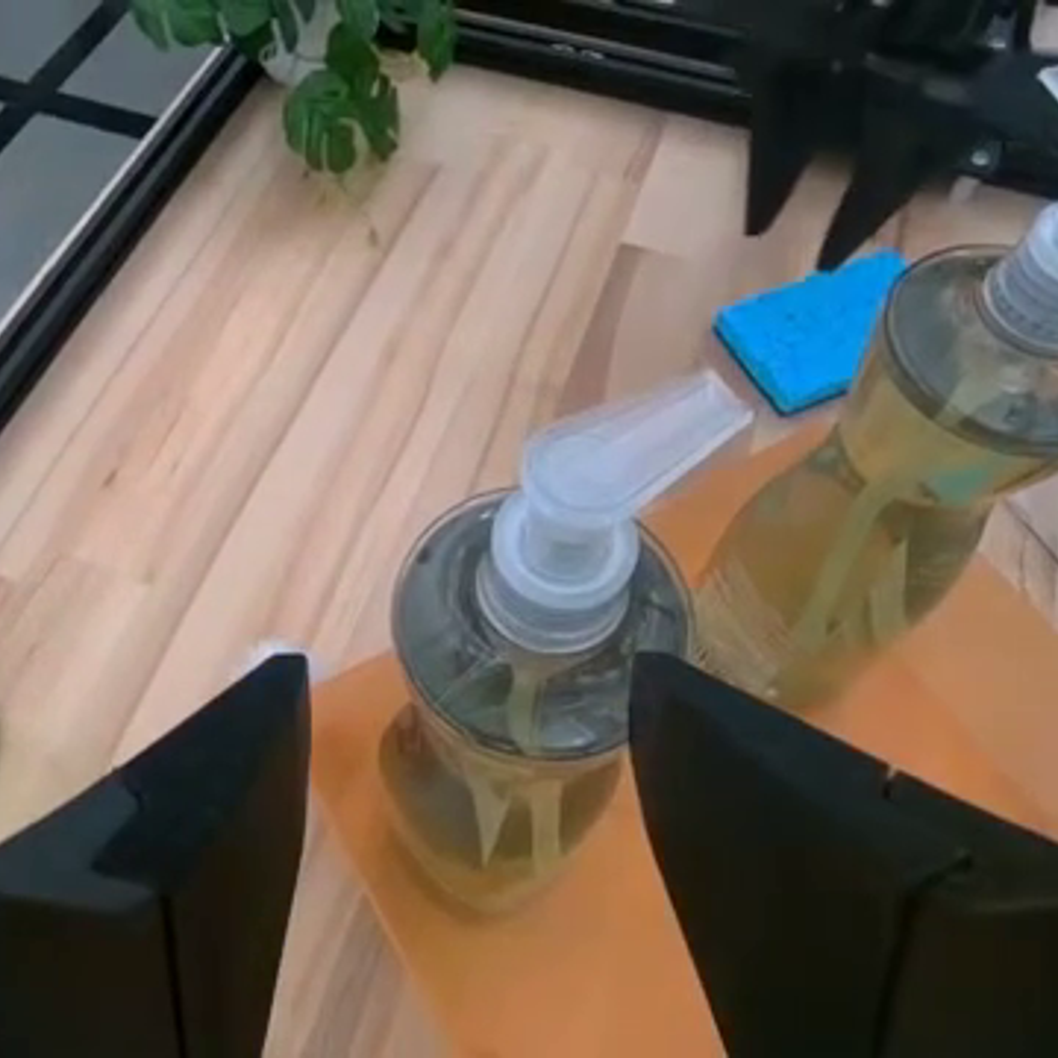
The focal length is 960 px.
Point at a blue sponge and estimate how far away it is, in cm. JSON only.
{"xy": [797, 333], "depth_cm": 46.5}
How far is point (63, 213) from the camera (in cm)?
173.5
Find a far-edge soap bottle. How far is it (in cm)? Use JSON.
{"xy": [1006, 377], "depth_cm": 21.8}
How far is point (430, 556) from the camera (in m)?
0.20
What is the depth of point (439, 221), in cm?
52.5
